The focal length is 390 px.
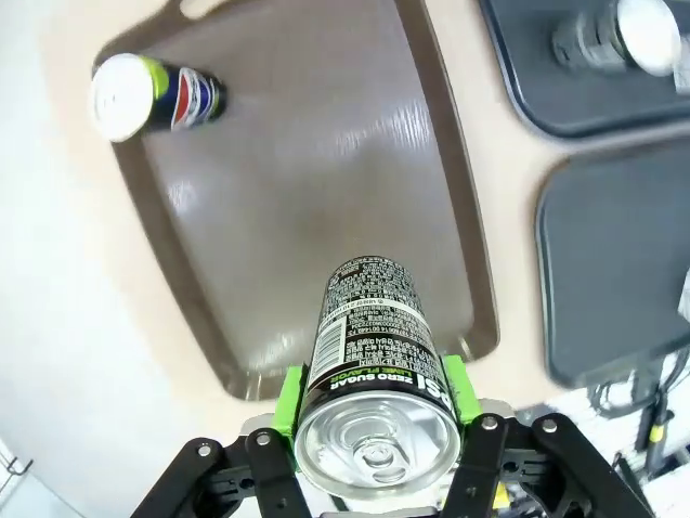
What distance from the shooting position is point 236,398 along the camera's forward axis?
1.311 feet

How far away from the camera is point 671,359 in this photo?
21.16 inches

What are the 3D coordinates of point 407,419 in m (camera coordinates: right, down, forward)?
(0.020, 0.050, 0.114)

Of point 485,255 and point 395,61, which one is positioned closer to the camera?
point 395,61

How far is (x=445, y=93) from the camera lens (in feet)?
0.95

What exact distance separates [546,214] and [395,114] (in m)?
0.16

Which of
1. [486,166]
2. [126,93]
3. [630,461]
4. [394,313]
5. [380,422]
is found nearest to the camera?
[380,422]

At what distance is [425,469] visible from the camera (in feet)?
0.39

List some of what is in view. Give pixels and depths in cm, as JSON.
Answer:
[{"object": "brown tray", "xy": [323, 162], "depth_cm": 32.0}, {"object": "held can", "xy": [372, 366], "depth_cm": 12.4}]

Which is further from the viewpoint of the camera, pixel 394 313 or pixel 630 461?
pixel 630 461

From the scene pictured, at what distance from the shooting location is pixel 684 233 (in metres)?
0.31

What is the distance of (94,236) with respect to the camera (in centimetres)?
37.0

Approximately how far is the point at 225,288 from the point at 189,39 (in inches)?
9.35

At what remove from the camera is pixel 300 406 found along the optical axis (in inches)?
5.19

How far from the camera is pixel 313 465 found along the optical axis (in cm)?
12.0

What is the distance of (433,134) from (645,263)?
26.6cm

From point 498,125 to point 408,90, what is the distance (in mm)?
81

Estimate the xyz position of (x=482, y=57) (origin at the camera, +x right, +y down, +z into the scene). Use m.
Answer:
(0.112, -0.164, 0.277)
